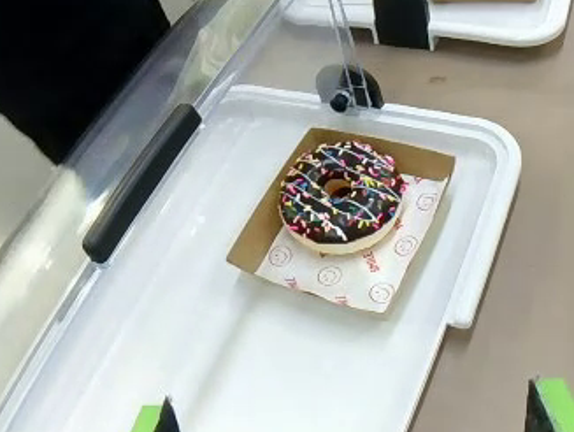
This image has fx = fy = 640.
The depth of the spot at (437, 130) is 499 mm.
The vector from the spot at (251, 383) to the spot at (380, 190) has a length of 166 mm.
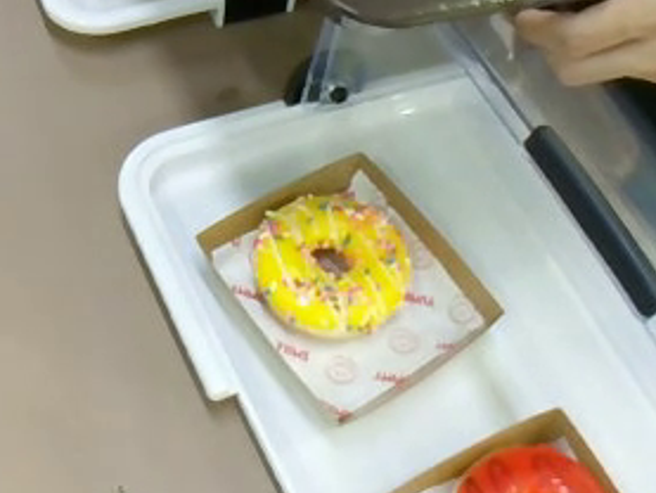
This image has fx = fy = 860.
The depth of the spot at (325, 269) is 503 mm.
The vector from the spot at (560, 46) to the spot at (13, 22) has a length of 424 mm.
